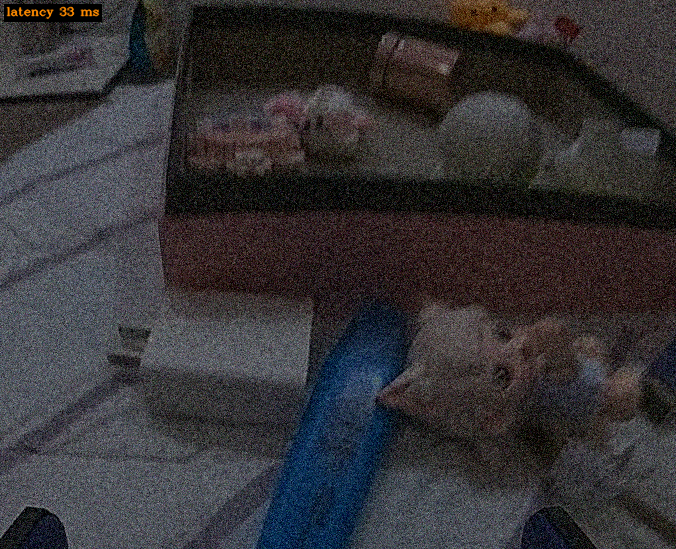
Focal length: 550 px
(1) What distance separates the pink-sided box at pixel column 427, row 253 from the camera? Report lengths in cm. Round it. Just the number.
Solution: 19
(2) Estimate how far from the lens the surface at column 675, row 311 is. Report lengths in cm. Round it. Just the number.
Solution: 25
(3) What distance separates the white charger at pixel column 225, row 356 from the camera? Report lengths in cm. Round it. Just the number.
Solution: 16
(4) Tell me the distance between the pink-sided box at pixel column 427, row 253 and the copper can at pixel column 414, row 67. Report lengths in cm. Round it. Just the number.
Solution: 19
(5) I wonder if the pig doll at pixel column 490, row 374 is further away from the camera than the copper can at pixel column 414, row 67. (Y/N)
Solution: N
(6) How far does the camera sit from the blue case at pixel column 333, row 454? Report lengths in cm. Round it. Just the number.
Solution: 15
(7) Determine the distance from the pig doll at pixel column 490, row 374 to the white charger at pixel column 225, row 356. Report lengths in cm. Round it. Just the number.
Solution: 8
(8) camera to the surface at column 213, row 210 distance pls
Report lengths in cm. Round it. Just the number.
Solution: 17
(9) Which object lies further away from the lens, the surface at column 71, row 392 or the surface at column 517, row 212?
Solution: surface at column 517, row 212
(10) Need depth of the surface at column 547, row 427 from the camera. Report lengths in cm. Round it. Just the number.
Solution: 16
